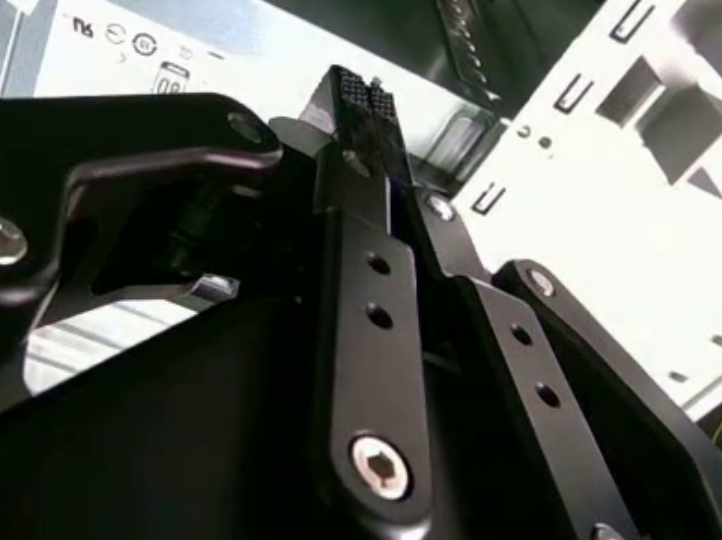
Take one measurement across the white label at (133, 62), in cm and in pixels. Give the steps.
True size ≈ 5.2 cm
Edge pixels: (48, 39), (228, 88)
Size in pixels = √((228 - 48)² + (88 - 39)²) = 187 px
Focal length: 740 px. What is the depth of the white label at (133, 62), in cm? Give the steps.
Depth = focal length · true size / size in pixels = 740 · 5.2 / 187 = 20.6 cm
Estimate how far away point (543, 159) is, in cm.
20.2
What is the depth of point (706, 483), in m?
0.097
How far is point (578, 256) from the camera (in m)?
0.441
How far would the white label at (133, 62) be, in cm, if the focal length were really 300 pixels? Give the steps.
Depth = focal length · true size / size in pixels = 300 · 5.2 / 187 = 8.3 cm
